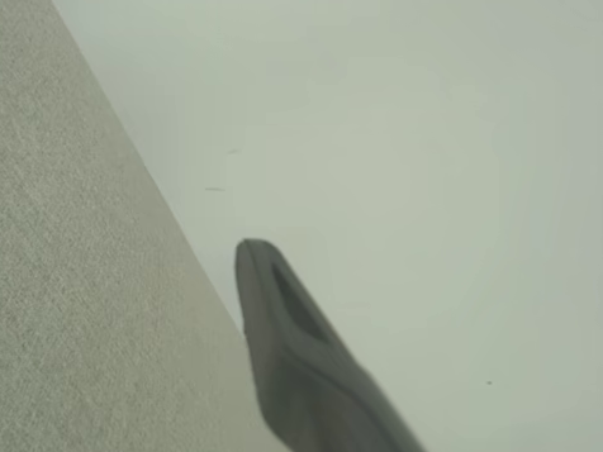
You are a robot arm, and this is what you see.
Give the 3D distance separating the point at (298, 380) and the point at (582, 358). (in centimeters)
86.1 centimeters
Give the 3D distance separating the point at (302, 338) and the point at (521, 224). (in centimeters)
69.5 centimeters
Give the 3D distance separating the point at (437, 409) and the point at (569, 327). (in centimeters)
18.6 centimeters
How far does the camera sit from the point at (160, 71) in centimeters?
58.6 centimeters
